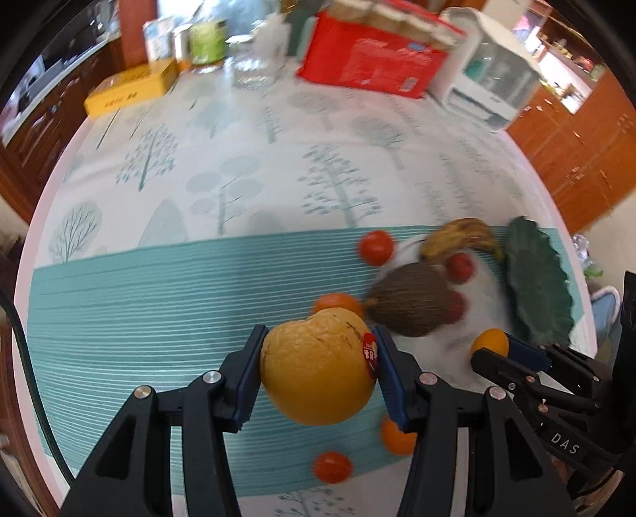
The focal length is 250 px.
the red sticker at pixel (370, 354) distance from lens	9.5 centimetres
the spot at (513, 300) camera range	25.6 centimetres
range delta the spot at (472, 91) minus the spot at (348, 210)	10.6 centimetres
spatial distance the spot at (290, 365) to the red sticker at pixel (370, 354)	3.3 centimetres
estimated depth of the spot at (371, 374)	9.3 centimetres
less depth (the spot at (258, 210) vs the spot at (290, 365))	The spot at (290, 365)
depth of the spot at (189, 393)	6.6 centimetres
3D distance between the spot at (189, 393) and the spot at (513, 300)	36.9 centimetres
